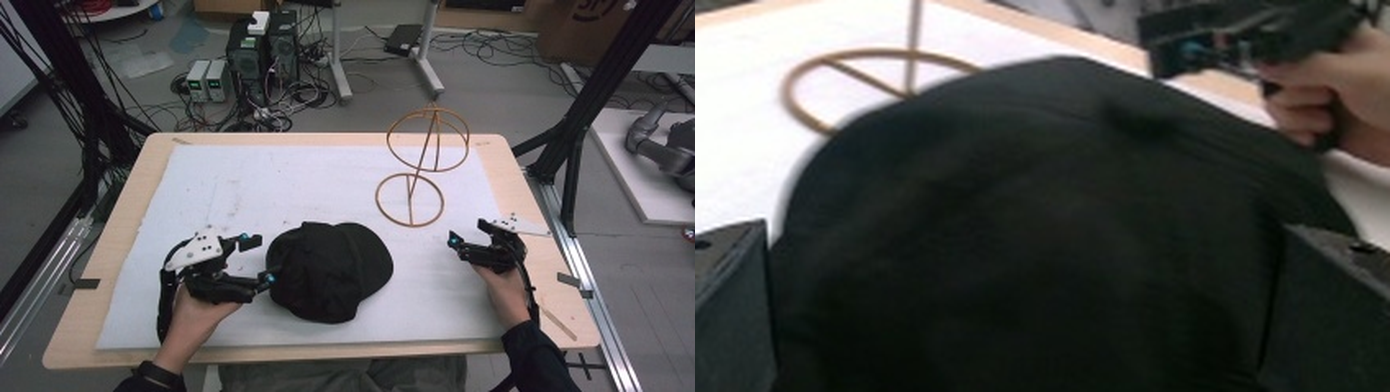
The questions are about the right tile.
Please determine how far apart the cap at <1047, 336> and point <737, 17> are. Approx. 50.7 centimetres.
Tell me the distance between the camera and point <939, 317>. Approx. 13.4 centimetres.
Distance of point <1271, 74> from the lens? Approx. 44.3 centimetres.
Point <1164, 58> or the cap at <1047, 336>: which one is nearer the camera? The cap at <1047, 336>.
Which of these is closer to the viewer: point <1318, 147> or point <854, 352>? Point <854, 352>.
how far away is point <699, 150> from point <1164, 58> Approx. 27.3 centimetres.
Next, the distance between point <1271, 74> and point <854, 352>. Approx. 36.9 centimetres.
For this image, determine the depth of point <737, 17>. Approx. 54.0 centimetres.
